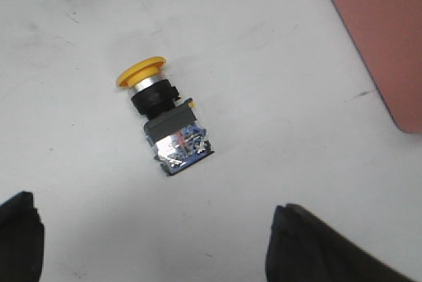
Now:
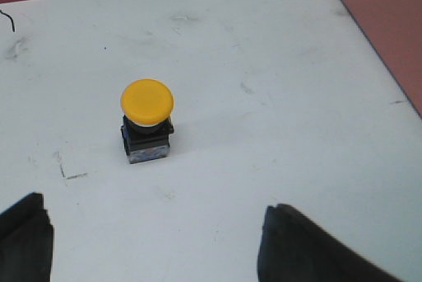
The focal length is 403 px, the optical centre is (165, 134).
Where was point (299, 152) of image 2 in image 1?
[240, 185]
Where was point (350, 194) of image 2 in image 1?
hidden
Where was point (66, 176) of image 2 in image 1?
out of view
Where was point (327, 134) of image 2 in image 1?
[275, 154]
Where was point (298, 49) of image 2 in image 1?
[239, 28]
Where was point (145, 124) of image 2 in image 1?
hidden
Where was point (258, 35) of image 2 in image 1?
[186, 11]
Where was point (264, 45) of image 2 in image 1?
[195, 27]
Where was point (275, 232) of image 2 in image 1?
on the gripper
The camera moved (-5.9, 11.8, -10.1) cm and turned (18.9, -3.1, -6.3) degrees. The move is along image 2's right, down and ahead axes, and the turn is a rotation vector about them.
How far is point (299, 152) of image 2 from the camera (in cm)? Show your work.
Match in image 1: (240, 185)
Lens distortion: small
Corrected for the turn = (240, 185) rotated by (-18.9, 3.1, 6.3) degrees = (258, 344)
Shift in y = 344 - 152 = 192 px
Pixels from centre = 344 - 134 = 210 px
Depth = (focal length * move down - pixels from centre * move ahead) / shift = (403 * 11.8 - 210 * (-10.1)) / 192 = (4755.4 - (-2121)) / 192 = 6876.4 / 192 = 35.8 cm
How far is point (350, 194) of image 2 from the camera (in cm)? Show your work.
Match in image 1: hidden, so can't triangulate
Depth ~ 34.3 cm
